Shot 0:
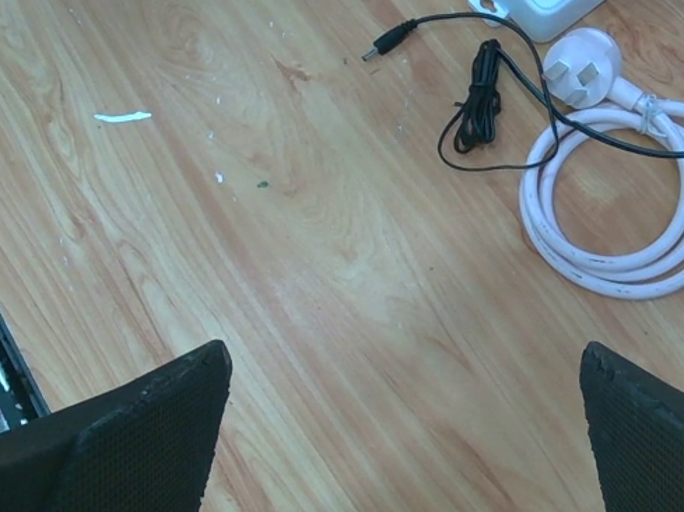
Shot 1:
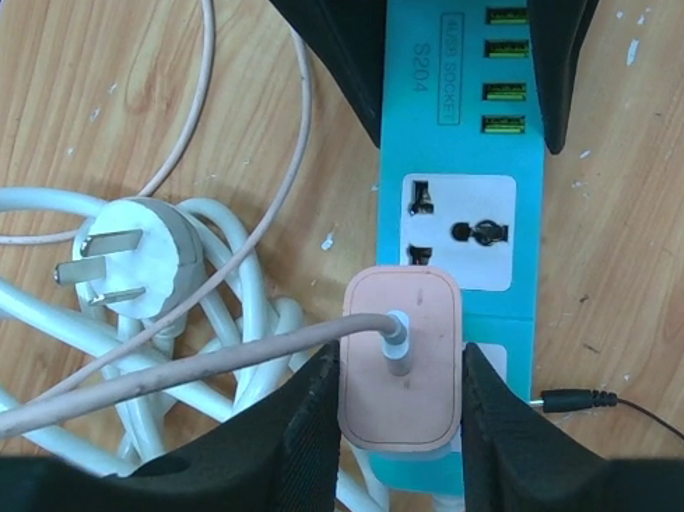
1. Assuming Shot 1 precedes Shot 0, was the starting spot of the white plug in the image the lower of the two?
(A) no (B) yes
B
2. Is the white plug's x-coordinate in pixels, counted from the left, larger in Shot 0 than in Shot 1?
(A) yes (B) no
A
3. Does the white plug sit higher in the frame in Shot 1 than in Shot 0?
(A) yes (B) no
B
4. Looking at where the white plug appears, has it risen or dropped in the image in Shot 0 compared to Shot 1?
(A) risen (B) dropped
A
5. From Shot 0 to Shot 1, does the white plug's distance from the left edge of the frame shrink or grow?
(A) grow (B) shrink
B
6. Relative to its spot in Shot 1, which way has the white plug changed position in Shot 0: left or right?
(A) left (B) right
B
